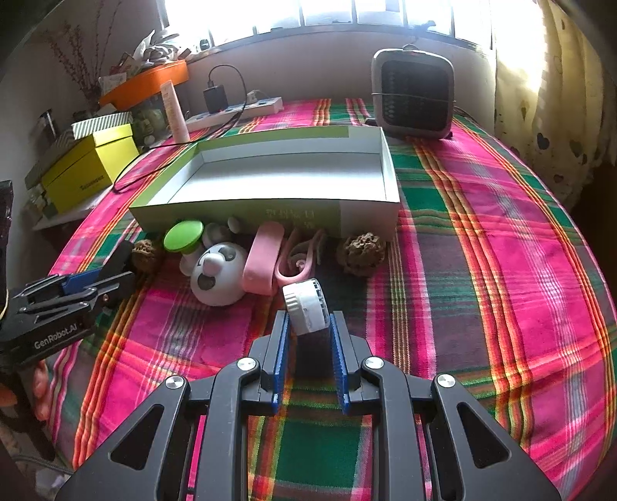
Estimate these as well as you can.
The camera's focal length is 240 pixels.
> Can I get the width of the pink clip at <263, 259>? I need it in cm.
1.8 cm
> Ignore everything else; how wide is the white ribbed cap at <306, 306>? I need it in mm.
19 mm
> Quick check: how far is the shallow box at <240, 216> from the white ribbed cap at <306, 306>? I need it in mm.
89 mm
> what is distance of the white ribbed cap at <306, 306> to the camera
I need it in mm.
113 mm
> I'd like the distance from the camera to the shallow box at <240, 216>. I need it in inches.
6.5 in
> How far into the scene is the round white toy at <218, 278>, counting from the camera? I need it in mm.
139 mm
